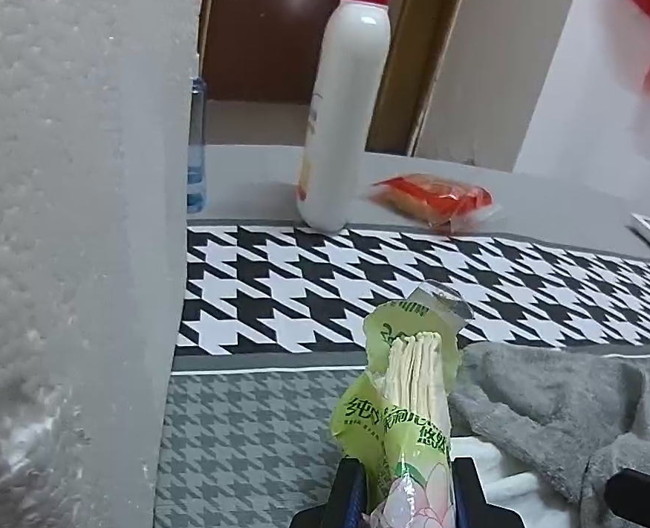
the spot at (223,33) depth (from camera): 3256 millimeters.
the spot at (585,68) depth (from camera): 1119 millimeters.
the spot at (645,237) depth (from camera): 405 millimeters.
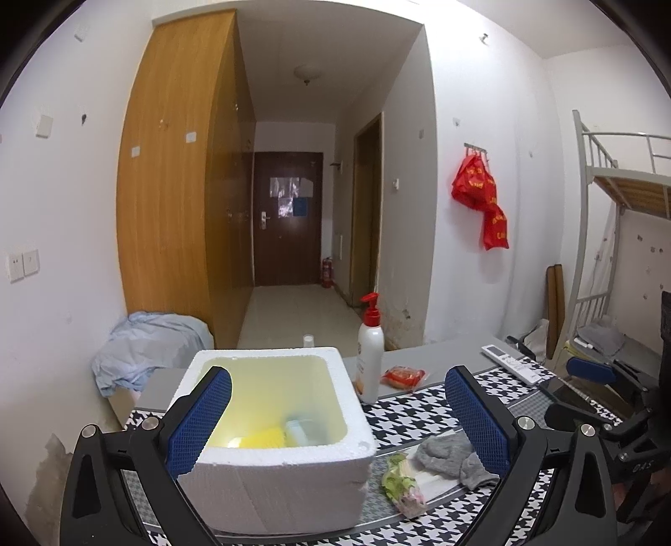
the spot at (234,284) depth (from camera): 2170 millimeters.
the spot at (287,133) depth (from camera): 3308 millimeters.
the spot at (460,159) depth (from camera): 1284 millimeters.
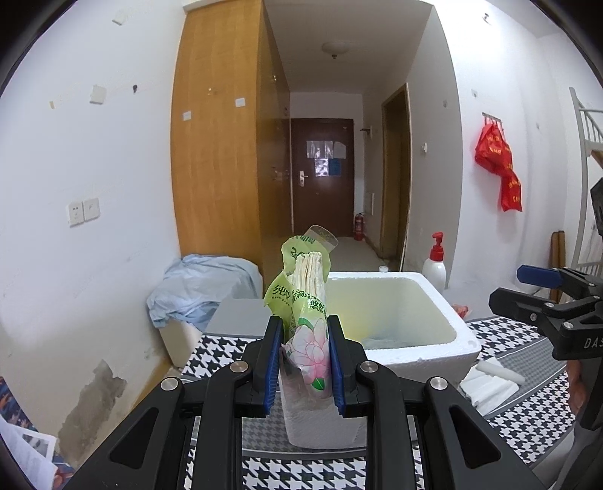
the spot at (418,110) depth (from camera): 1509 millimeters.
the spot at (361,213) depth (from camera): 3786 millimeters.
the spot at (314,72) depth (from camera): 2383 millimeters.
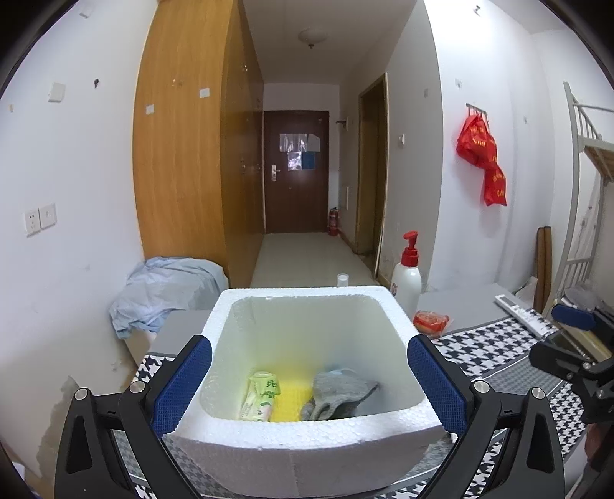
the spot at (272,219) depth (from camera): 3785 millimeters.
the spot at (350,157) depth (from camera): 2894 millimeters.
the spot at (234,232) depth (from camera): 1546 millimeters.
